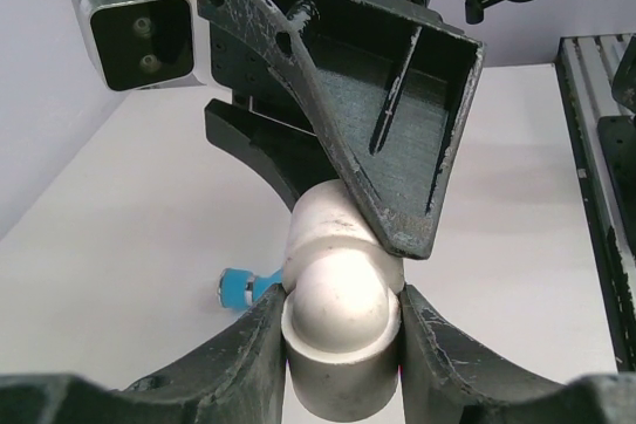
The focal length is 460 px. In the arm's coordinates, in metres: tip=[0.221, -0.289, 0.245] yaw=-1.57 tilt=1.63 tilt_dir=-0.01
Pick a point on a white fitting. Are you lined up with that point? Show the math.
White fitting: pixel (342, 281)
Spot straight below the gripper: (343, 297)
Offset right in the image ~ 0.005 m
Offset up in the image ~ -0.017 m (measured parallel to the ground, though from here the point appears above the landing spot)
Image right, in the arm's axes = (cos(yaw), sin(yaw)) = (cos(-1.57), sin(-1.57)) = (0.001, -1.000)
Image up, in the arm's axes = (-sin(yaw), cos(yaw)) = (1.000, 0.001)
Move = offset right * image right + offset up * image up = 0.005 * (0.001, -1.000) + (-0.017) * (1.000, 0.001) = (-0.017, -0.005) m
Target = tip + move = (0.221, -0.289) + (-0.017, -0.005) = (0.204, -0.294) m
Distance to move = sqrt((-0.017)**2 + (-0.005)**2) = 0.018 m
Lined up (within 0.02 m)? 0.018 < 0.02, so yes
